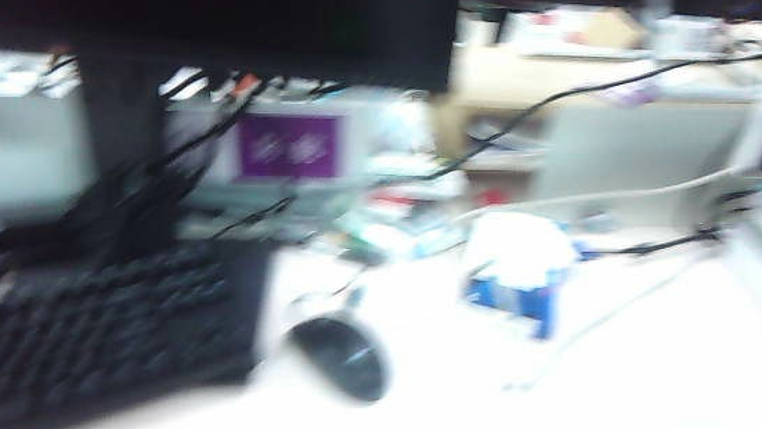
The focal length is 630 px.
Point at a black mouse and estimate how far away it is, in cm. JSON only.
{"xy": [349, 356], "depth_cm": 52.9}
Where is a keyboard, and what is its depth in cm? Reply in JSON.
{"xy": [83, 342], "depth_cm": 49.5}
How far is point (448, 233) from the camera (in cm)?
73.1
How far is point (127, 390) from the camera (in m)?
0.48
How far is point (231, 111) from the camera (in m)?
0.60
